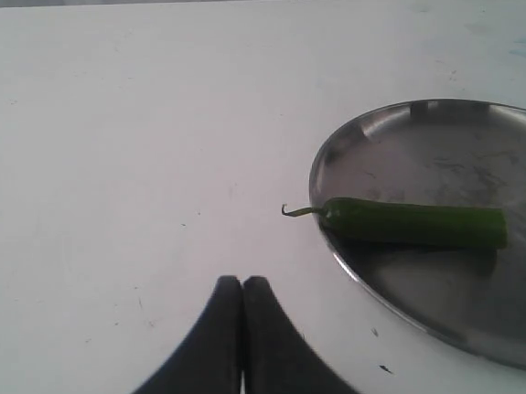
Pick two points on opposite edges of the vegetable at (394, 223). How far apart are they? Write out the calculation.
Physical span ≈ 2.6 cm
Edge pixels: (393, 244), (396, 203)
Span in the image = sqrt((396 - 393)^2 + (244 - 203)^2) = 41 px
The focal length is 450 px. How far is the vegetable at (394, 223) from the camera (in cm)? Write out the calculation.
Distance = focal length * physical span / span in the image = 450 * 2.6 / 41 = 28.5 cm
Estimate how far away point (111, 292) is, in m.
0.268
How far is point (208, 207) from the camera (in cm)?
32.7
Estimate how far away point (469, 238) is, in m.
0.275
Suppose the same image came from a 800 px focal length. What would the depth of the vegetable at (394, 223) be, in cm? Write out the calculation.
Distance = focal length * physical span / span in the image = 800 * 2.6 / 41 = 50.7 cm
